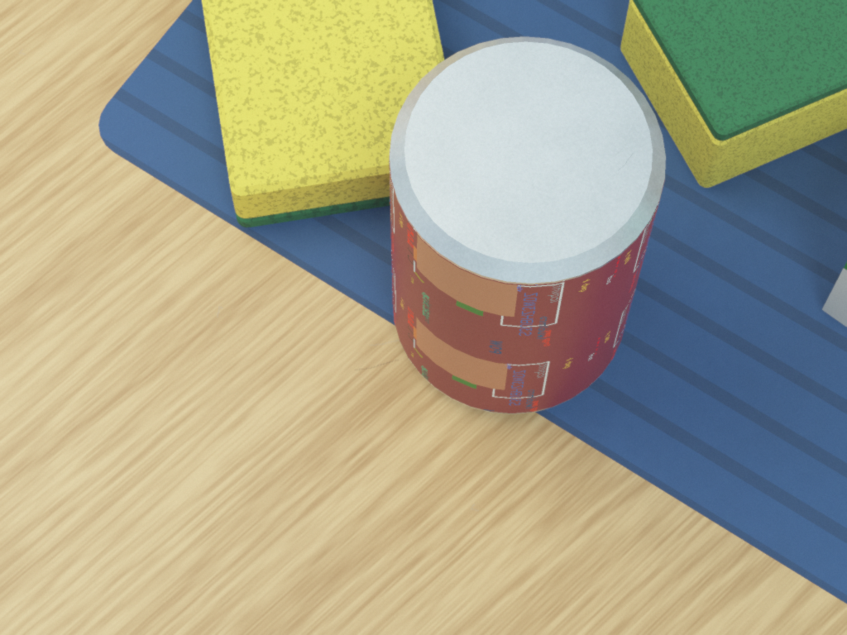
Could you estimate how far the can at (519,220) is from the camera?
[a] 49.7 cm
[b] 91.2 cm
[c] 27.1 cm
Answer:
a
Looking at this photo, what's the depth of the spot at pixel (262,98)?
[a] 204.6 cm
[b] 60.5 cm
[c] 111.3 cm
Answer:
b
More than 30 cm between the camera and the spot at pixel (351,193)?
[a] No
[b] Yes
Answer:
b
